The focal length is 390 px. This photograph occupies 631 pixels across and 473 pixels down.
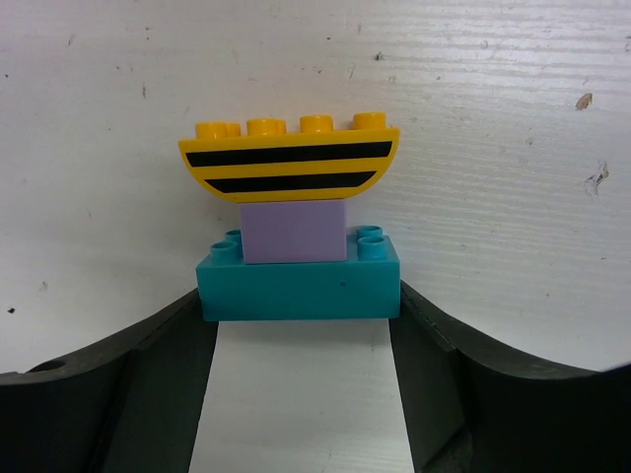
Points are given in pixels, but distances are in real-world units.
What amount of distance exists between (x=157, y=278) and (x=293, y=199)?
80 millimetres

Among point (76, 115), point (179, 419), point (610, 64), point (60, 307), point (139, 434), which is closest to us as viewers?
point (139, 434)

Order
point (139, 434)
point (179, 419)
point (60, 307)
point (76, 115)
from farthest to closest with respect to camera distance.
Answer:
point (60, 307), point (76, 115), point (179, 419), point (139, 434)

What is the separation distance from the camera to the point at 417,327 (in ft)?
0.334

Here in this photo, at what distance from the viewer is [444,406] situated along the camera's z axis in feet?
0.267

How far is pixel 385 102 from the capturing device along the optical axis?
13.5cm

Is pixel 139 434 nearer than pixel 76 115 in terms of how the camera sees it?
Yes

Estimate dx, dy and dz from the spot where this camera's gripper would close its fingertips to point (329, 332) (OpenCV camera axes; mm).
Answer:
(10, 19, 11)

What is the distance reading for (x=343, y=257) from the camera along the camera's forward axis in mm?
121

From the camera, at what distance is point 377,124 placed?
112mm

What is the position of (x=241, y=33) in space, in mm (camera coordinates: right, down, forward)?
(-26, -71, 134)

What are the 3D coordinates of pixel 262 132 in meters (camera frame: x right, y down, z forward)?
(-0.016, -0.031, 0.113)

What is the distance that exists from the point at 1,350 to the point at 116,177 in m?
0.106

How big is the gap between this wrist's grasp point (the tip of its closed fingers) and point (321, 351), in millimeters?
31

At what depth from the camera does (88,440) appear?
6.4 cm

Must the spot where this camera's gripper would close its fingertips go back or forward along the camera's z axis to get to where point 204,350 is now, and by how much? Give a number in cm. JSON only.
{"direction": "back", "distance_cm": 2.3}

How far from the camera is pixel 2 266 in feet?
0.549

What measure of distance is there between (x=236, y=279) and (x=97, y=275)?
0.259ft

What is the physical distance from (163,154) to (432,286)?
0.115 m

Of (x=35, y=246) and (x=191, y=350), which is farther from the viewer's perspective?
(x=35, y=246)

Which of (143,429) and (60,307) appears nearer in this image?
(143,429)

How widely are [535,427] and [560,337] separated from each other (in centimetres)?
11.8

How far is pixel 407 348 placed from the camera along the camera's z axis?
114 millimetres

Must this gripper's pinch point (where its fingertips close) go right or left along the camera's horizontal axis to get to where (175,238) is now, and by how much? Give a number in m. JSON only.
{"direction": "left", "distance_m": 0.051}

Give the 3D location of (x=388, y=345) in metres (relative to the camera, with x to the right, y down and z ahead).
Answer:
(0.029, 0.043, 0.159)

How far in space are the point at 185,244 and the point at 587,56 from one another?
15.6 centimetres

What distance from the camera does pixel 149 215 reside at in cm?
15.4
